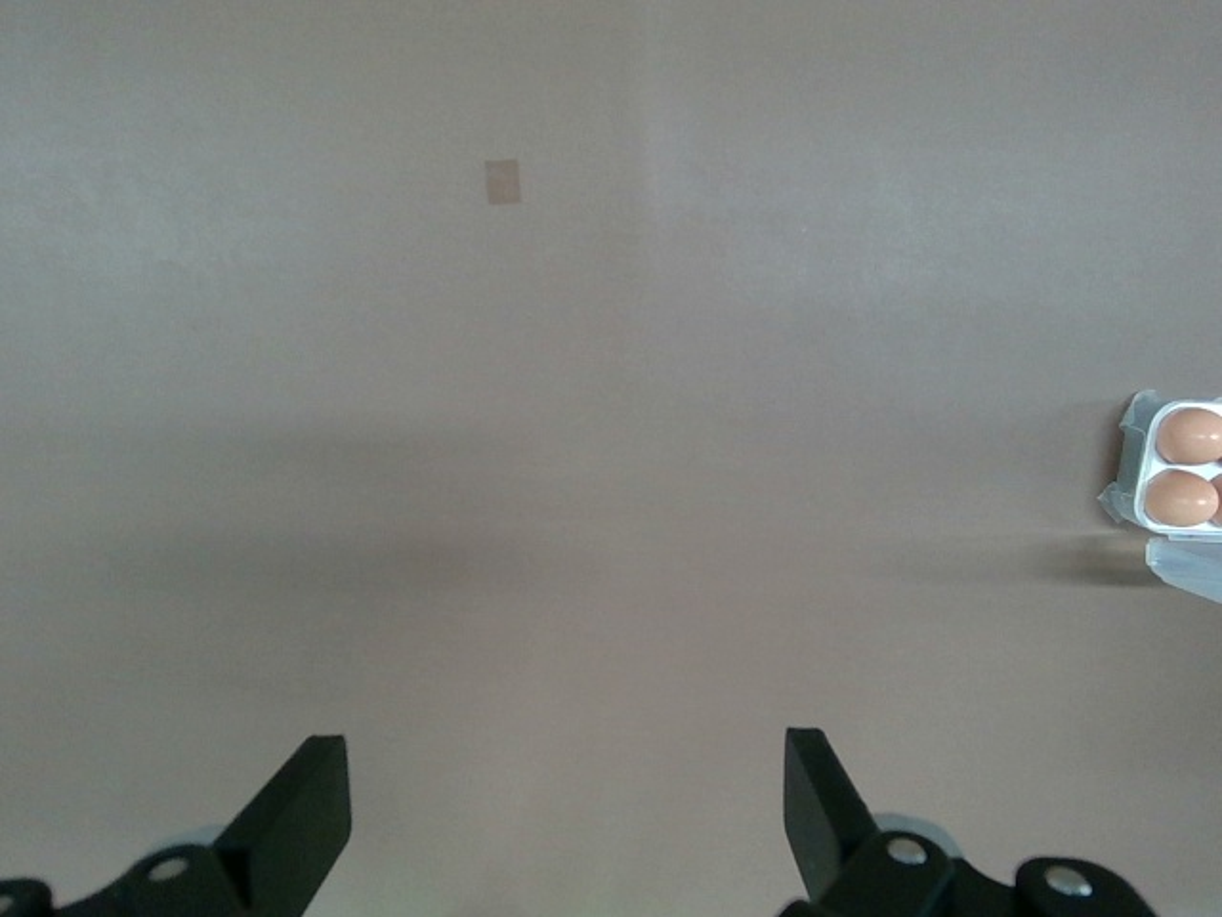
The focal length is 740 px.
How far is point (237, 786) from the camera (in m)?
0.620
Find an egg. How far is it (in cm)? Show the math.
Position in the image: (1190, 434)
Opposite edges: (1189, 409), (1189, 463)
Apparent size = 463 − 409 = 54 px
True size ≈ 3.8 cm
Depth = focal length × true size ÷ apparent size = 740 × 3.8 ÷ 54 = 52.1 cm
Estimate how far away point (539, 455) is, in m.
0.567
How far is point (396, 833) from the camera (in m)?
0.630
